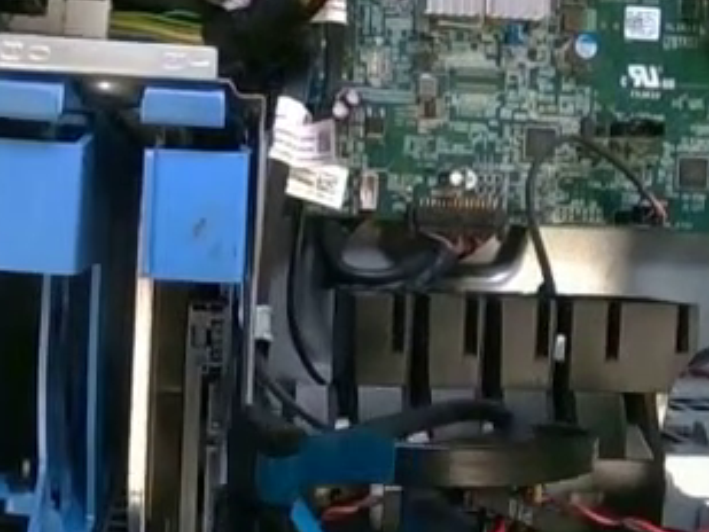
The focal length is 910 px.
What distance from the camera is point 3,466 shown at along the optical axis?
231 mm

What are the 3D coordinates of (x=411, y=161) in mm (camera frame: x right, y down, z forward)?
(20, -38, 327)

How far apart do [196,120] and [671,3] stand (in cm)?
23.0

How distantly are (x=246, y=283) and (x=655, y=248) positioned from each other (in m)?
0.22

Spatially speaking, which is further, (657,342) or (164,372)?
(657,342)

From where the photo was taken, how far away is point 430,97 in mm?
325

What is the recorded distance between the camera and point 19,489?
0.690 feet

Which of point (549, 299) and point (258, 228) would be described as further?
point (549, 299)

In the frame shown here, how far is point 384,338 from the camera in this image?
0.831 feet

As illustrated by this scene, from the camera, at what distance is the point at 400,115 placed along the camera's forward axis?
0.33 m

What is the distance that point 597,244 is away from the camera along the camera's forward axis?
35.0 cm

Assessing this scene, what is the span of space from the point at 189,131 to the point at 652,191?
8.47 inches

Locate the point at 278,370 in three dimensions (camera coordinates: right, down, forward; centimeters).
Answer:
(-2.8, 3.8, 32.7)

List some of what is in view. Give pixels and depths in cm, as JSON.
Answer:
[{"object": "disk", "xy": [200, 365], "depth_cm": 18.8}]

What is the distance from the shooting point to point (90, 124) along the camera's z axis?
19.0 cm

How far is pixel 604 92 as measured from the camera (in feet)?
1.10

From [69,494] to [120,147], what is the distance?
0.279ft

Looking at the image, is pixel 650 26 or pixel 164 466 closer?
pixel 164 466
